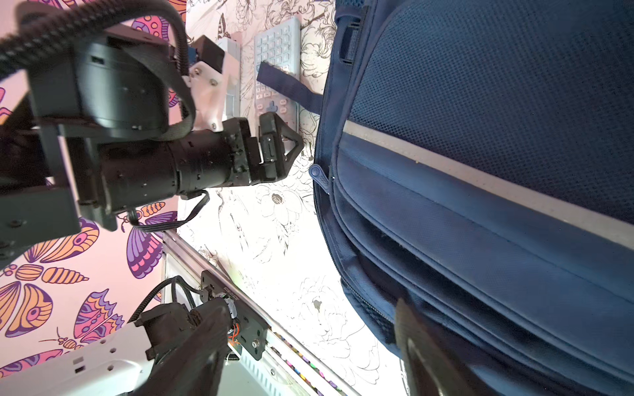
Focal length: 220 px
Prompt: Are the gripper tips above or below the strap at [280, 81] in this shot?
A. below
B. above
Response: A.

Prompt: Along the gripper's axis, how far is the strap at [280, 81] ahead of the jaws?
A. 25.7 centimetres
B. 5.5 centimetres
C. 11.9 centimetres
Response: A.

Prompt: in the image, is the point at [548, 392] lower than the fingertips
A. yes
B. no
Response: A.

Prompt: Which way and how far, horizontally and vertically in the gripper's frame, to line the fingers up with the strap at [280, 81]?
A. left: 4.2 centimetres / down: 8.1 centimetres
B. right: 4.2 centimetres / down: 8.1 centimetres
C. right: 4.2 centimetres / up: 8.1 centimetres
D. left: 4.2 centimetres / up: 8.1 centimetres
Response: D.

